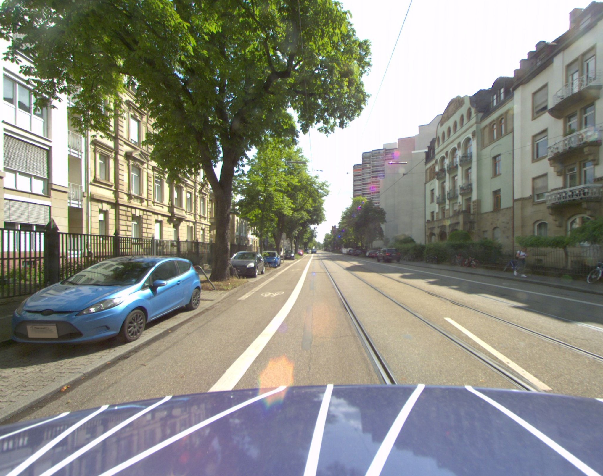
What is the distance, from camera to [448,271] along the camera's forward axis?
18213 mm

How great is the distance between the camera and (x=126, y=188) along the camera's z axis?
21.7 metres

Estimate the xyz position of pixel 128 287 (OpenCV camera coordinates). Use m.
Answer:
(-3.36, 1.00, 5.71)

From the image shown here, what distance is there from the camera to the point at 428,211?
41.3 metres

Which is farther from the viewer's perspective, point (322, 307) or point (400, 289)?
point (400, 289)

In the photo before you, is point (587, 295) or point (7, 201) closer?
point (587, 295)

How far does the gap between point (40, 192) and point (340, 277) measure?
16.3 metres

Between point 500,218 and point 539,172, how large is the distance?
17.9 feet

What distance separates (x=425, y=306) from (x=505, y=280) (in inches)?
352

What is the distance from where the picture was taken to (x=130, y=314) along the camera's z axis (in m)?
5.06

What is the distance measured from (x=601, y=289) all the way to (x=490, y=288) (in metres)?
4.00

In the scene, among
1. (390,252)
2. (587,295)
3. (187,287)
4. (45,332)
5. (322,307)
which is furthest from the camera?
(390,252)

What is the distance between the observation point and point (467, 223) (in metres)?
27.3

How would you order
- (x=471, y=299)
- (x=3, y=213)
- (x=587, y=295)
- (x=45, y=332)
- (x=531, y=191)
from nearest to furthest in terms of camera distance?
(x=45, y=332) < (x=471, y=299) < (x=587, y=295) < (x=3, y=213) < (x=531, y=191)

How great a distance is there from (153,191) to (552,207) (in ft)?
103

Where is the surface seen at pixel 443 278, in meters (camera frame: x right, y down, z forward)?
(7.89, 2.24, 13.91)

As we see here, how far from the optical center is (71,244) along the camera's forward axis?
10065 millimetres

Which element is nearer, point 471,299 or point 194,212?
point 471,299

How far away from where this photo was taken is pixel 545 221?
19.4 meters

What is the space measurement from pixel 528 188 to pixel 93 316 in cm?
2841

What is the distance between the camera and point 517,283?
11859mm

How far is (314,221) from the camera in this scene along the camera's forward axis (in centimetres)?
5533

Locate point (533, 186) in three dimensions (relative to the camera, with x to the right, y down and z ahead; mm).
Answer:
(19302, -4269, 20479)
